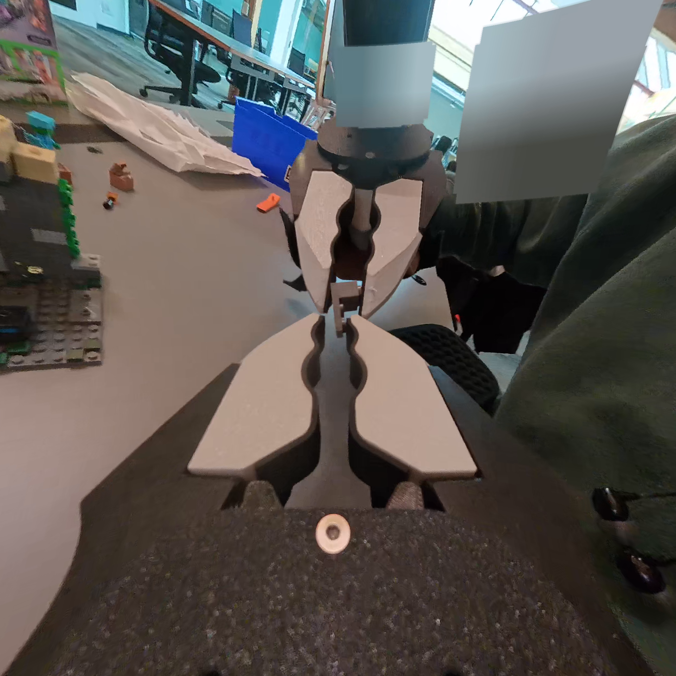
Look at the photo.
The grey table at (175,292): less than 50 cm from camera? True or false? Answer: True.
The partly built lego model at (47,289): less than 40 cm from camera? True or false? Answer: True.
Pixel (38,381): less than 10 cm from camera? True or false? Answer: False.
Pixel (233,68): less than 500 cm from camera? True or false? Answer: True.
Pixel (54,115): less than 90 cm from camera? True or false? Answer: True.
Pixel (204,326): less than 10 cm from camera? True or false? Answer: False.
